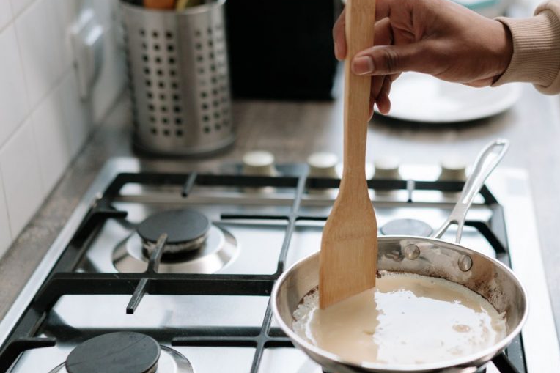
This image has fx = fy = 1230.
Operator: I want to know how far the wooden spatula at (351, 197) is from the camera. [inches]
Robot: about 41.4 in
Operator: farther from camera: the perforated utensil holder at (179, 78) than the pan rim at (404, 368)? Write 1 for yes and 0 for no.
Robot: 1
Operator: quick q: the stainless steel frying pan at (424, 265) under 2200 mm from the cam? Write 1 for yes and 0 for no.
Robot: 1
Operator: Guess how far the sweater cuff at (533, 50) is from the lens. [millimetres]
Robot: about 1109 mm
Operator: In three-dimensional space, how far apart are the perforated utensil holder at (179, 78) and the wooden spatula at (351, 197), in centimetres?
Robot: about 43.0 cm
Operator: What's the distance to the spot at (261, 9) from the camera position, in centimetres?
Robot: about 155.9 cm
